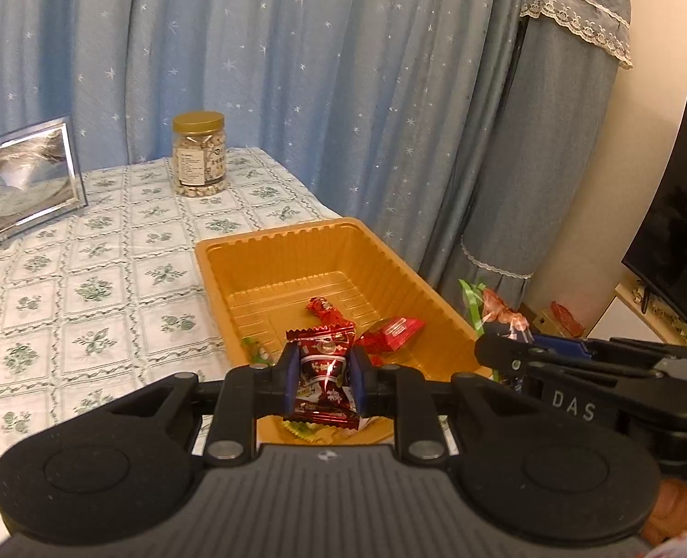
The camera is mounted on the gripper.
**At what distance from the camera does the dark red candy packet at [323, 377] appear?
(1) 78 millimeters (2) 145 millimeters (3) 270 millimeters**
(2)

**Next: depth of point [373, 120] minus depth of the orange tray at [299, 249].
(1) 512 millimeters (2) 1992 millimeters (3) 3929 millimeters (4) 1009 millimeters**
(1)

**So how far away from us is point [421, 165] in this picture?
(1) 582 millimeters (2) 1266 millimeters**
(2)

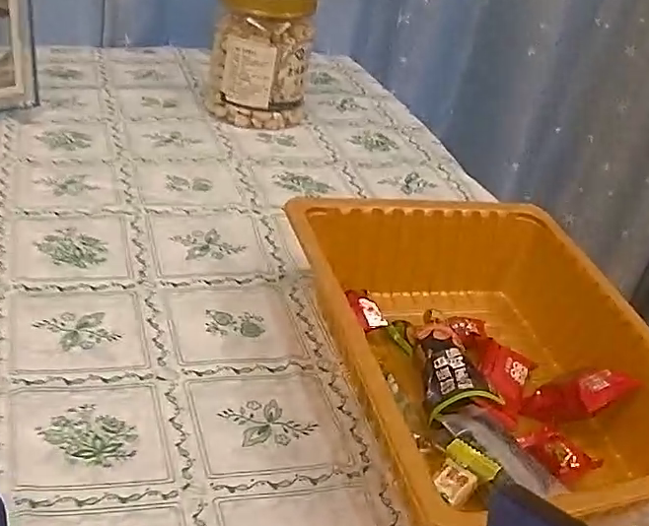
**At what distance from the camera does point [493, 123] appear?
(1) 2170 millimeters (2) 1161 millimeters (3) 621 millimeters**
(2)

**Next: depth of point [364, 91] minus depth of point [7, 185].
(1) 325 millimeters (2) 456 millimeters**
(1)

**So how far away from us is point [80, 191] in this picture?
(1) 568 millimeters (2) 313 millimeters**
(1)

